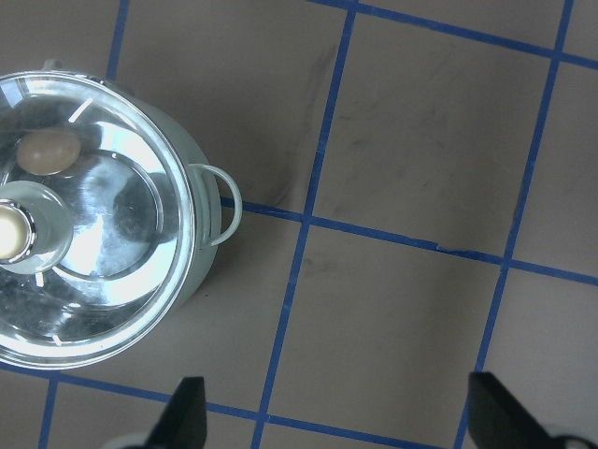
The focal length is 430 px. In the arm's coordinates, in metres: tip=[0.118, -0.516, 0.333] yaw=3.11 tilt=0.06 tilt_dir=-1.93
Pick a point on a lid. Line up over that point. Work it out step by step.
Lid: pixel (76, 139)
Going straight down, the gripper lands at: (307, 263)
Error right in the picture ≈ -0.202 m
Error up in the picture ≈ 0.127 m
Picture right, in the arm's axes = (cos(yaw), sin(yaw)) = (cos(3.11), sin(3.11)) = (-1.000, 0.032)
Picture up, in the arm's axes = (-sin(yaw), cos(yaw)) = (-0.032, -1.000)
Move = error right × picture right + error up × picture up = -0.202 × (-1.000, 0.032) + 0.127 × (-0.032, -1.000) = (0.198, -0.133) m
Goal = tip + move = (0.118, -0.516) + (0.198, -0.133) = (0.316, -0.649) m
Length of the move = √(0.198² + (-0.133)²) = 0.239 m
Lined up already (within 0.02 m)? 0.239 ≥ 0.02, so no
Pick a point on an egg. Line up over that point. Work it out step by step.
Egg: pixel (49, 150)
Going straight down, the gripper lands at: (307, 263)
Error right in the picture ≈ -0.230 m
Error up in the picture ≈ 0.120 m
Picture right, in the arm's axes = (cos(yaw), sin(yaw)) = (cos(3.11), sin(3.11)) = (-1.000, 0.032)
Picture up, in the arm's axes = (-sin(yaw), cos(yaw)) = (-0.032, -1.000)
Move = error right × picture right + error up × picture up = -0.230 × (-1.000, 0.032) + 0.120 × (-0.032, -1.000) = (0.226, -0.127) m
Goal = tip + move = (0.118, -0.516) + (0.226, -0.127) = (0.344, -0.643) m
Length of the move = √(0.226² + (-0.127)²) = 0.259 m
Lined up already (within 0.02 m)? 0.259 ≥ 0.02, so no
